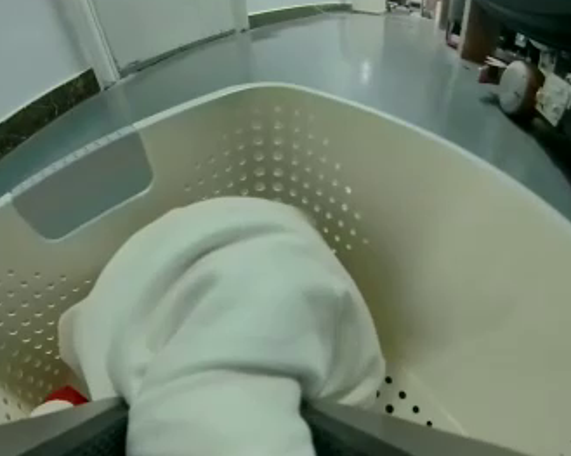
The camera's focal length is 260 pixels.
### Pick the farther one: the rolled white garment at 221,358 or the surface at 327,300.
My answer is the surface at 327,300.

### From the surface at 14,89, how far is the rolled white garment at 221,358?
Roughly 99.8 cm in a straight line.

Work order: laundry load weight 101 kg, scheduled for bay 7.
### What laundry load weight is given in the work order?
The laundry load weight given is 101 kg.

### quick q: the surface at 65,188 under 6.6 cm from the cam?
nope

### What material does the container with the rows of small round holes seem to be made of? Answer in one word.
Plastic

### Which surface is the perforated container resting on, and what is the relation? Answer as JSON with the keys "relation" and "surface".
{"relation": "on", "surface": "floor"}

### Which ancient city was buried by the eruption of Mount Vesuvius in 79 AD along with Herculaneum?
Pompeii was buried along with Herculaneum by the eruption of Mount Vesuvius.

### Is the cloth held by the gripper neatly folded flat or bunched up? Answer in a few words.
Bunched up

